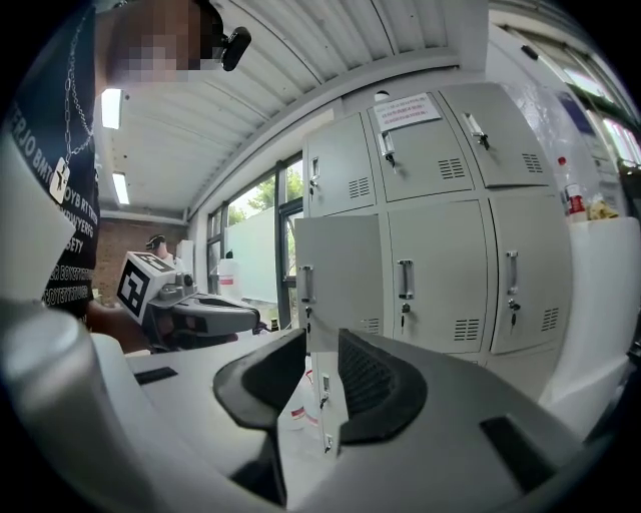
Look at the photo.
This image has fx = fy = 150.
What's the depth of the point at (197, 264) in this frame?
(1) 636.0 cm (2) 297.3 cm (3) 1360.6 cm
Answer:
(2) 297.3 cm
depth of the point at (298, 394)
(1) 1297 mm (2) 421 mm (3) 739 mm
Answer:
(3) 739 mm
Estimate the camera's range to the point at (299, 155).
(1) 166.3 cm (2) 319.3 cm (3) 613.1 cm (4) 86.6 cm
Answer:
(1) 166.3 cm
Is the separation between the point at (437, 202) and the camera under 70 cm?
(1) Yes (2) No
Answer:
(1) Yes
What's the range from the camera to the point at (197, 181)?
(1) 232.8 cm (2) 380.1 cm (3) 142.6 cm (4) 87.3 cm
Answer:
(1) 232.8 cm
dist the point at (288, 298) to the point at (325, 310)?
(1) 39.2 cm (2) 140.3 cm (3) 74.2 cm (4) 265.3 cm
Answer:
(2) 140.3 cm
